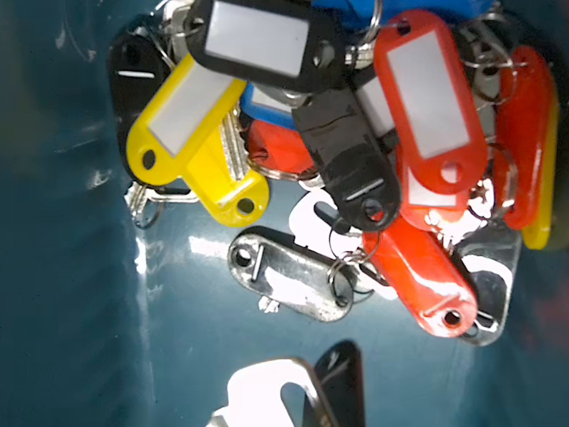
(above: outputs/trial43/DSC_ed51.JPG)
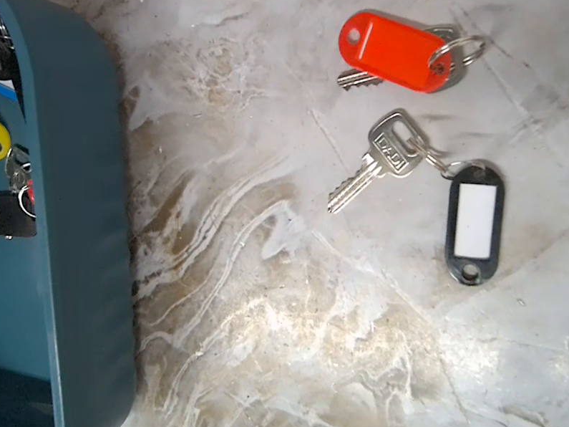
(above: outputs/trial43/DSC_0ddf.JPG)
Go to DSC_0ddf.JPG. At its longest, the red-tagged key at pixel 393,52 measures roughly 5 centimeters.
